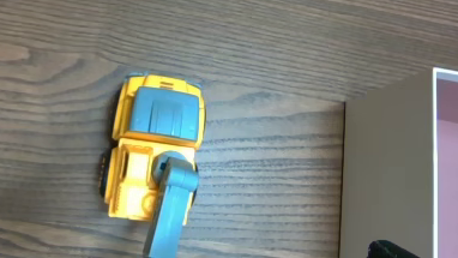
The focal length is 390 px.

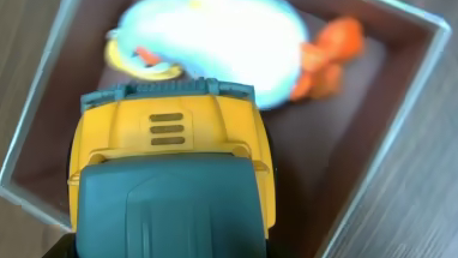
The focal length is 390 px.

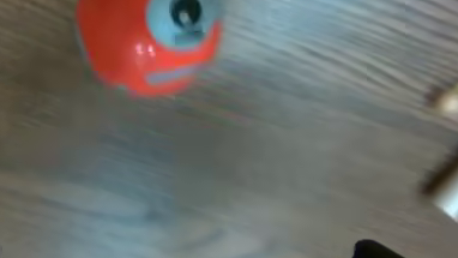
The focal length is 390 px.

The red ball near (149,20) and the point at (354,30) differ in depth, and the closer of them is the red ball near (149,20).
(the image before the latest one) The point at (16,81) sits 31.9 centimeters from the camera.
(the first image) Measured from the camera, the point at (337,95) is 33.5 centimeters away.
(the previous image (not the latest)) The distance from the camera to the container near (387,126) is 21.9 centimeters.
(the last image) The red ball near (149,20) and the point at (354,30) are 10.9 centimeters apart.
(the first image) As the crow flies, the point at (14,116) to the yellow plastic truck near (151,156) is 11.6 centimeters.
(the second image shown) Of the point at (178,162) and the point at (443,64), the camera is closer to the point at (178,162).
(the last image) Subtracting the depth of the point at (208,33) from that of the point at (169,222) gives 7.5 centimeters.
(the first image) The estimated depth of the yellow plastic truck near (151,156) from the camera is 21.9 centimeters.
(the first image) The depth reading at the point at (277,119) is 31.6 centimeters.
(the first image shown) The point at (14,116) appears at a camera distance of 25.7 centimeters.
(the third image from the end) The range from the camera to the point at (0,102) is 25.6 centimeters.
